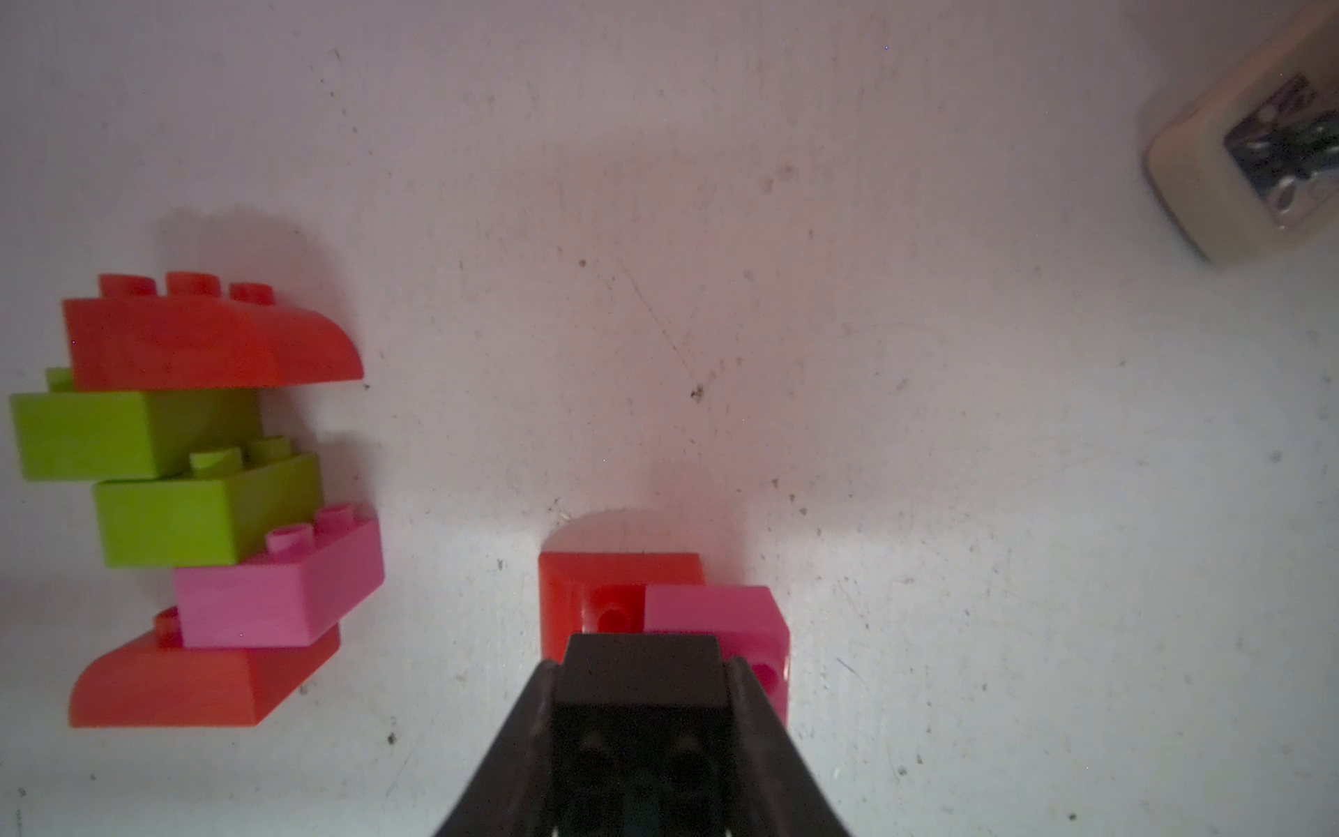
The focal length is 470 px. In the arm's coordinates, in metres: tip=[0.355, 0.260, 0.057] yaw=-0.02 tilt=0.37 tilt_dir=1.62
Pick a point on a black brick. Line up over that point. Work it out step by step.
Black brick: at (641, 697)
Spot straight below the gripper: (651, 685)
Offset right in the image ≈ -0.001 m
Offset up in the image ≈ 0.010 m (as if seen from straight overhead; perspective puts the point's pixel below the landing spot)
Image right, in the arm's axes = (cos(yaw), sin(yaw)) = (cos(-0.02), sin(-0.02)) = (1.000, -0.020)
Image up, in the arm's axes = (-sin(yaw), cos(yaw)) = (0.020, 1.000)
Move = offset right × image right + offset up × image up = -0.001 × (1.000, -0.020) + 0.010 × (0.020, 1.000) = (-0.001, 0.010) m
Goal = tip + move = (0.355, 0.260) + (-0.001, 0.010) = (0.354, 0.270) m
Length of the move = √((-0.001)² + 0.010²) = 0.010 m
Lined up already (within 0.02 m)? 0.010 < 0.02, so yes
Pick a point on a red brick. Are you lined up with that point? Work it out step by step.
Red brick: at (616, 568)
Spot straight below the gripper: (651, 685)
Offset right in the image ≈ -0.011 m
Offset up in the image ≈ 0.009 m
Image right, in the arm's axes = (cos(yaw), sin(yaw)) = (cos(-0.02), sin(-0.02)) = (1.000, -0.020)
Image up, in the arm's axes = (-sin(yaw), cos(yaw)) = (0.020, 1.000)
Move = offset right × image right + offset up × image up = -0.011 × (1.000, -0.020) + 0.009 × (0.020, 1.000) = (-0.011, 0.009) m
Goal = tip + move = (0.355, 0.260) + (-0.011, 0.009) = (0.344, 0.269) m
Length of the move = √((-0.011)² + 0.009²) = 0.014 m
Lined up (within 0.02 m)? 0.014 < 0.02, so yes
